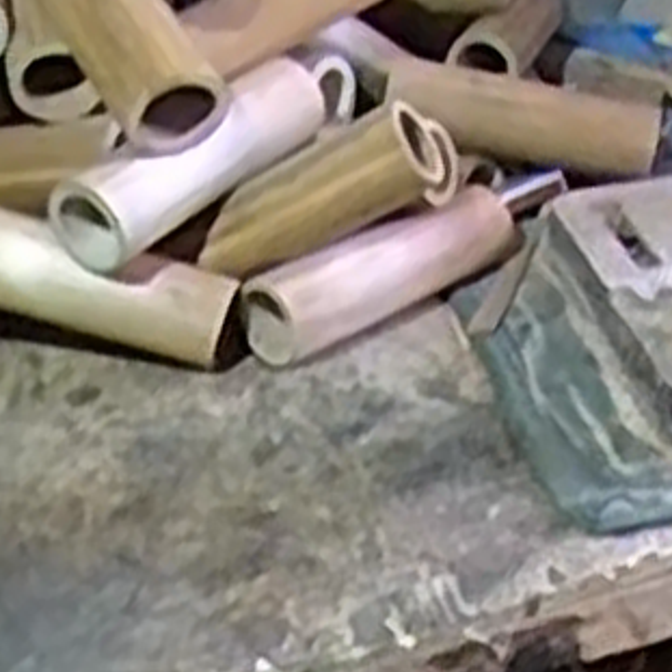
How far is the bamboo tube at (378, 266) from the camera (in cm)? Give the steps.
Edge pixels: (246, 332), (514, 221)
Actual span ≈ 17.3 cm
Span in pixels = sqrt((514 - 246)^2 + (332 - 221)^2) = 290 px
Focal length ≈ 1540 px
Distance = focal length * actual span / span in pixels = 1540 * 17.3 / 290 = 91.9 cm
